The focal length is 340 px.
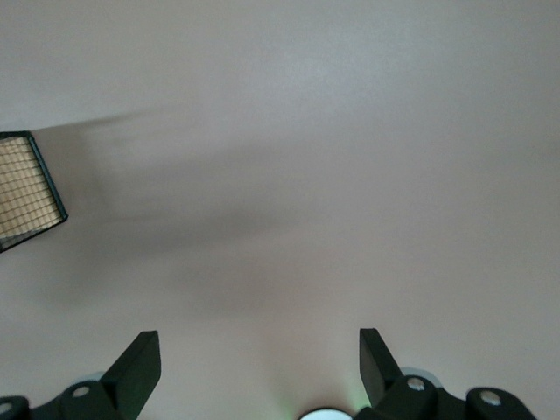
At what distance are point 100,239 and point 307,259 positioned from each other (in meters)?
0.373

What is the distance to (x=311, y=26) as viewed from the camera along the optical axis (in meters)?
0.504

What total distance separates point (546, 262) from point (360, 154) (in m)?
0.406

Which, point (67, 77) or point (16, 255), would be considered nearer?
point (67, 77)

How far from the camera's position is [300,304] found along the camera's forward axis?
2.101 feet

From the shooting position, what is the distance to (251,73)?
20.63 inches

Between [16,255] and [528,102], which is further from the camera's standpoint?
[16,255]

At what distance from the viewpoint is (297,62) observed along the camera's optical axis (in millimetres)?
519

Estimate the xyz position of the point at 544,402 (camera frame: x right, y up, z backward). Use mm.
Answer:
(550, -399, -706)

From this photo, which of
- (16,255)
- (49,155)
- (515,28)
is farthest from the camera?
(16,255)

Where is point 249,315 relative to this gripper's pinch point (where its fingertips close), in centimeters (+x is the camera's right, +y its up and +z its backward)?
(-5.1, -13.9, -48.3)

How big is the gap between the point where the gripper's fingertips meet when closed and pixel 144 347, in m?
0.052

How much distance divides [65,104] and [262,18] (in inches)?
13.33

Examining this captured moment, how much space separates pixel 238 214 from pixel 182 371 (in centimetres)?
35.7

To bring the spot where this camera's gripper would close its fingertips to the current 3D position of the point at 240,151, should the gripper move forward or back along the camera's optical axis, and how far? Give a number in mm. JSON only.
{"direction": "forward", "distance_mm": 394}

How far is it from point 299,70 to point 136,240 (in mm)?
401

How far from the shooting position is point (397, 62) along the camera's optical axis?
20.42 inches

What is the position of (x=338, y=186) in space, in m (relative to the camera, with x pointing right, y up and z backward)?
(0.095, 0.042, -0.575)

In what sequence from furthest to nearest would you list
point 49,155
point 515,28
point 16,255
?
point 16,255, point 49,155, point 515,28

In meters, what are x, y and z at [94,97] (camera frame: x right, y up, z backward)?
(-0.298, 0.181, -0.532)

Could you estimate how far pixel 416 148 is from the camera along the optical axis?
1.826ft

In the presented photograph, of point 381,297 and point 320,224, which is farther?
point 381,297

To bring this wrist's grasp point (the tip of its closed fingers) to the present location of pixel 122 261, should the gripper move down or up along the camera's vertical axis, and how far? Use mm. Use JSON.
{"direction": "down", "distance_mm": 31}

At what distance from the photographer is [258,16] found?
0.501 meters

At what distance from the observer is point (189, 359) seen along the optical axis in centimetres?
67.6

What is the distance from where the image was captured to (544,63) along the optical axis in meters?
0.519

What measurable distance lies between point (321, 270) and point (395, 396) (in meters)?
0.526
